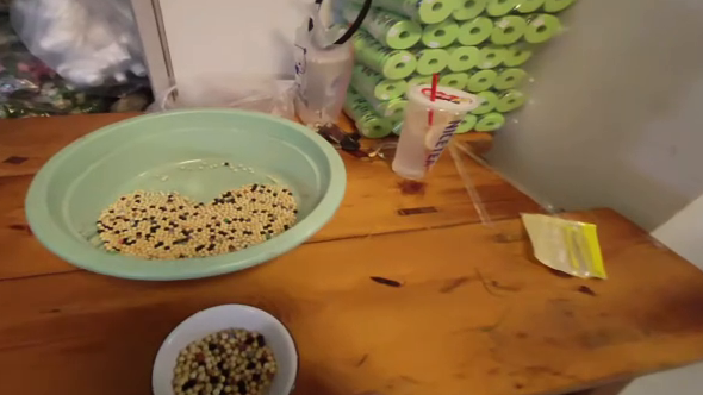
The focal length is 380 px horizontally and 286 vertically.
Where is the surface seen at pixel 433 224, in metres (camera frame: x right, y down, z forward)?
(0.103, 0.041, 0.548)

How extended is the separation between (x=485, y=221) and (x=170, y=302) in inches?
16.42

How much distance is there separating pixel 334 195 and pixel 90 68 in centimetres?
91.8

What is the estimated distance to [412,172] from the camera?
619 millimetres

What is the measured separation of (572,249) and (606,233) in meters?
0.08

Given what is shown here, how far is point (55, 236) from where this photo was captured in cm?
32.0

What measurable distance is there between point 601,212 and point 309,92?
19.62 inches

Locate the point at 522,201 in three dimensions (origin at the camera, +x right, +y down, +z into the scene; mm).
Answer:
(246, 0, 625)

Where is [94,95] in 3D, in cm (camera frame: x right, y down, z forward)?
(-79.0, -40.4, 99.0)

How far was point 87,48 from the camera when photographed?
0.80 m

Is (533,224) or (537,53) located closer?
(533,224)

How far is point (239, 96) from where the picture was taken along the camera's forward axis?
643mm

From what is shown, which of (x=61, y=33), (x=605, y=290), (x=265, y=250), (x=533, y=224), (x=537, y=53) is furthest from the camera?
(x=61, y=33)

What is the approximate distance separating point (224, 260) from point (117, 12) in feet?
3.24

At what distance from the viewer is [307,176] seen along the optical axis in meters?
0.52

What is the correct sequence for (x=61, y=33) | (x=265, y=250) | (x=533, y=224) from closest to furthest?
1. (x=265, y=250)
2. (x=533, y=224)
3. (x=61, y=33)

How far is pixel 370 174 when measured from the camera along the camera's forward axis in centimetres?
61.4

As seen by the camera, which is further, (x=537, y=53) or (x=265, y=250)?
(x=537, y=53)

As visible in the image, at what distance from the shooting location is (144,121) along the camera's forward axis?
0.49 m

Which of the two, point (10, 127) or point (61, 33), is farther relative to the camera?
point (61, 33)

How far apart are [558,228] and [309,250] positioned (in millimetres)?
335

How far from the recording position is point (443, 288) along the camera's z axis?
47.3cm

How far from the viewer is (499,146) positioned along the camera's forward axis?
0.83 metres
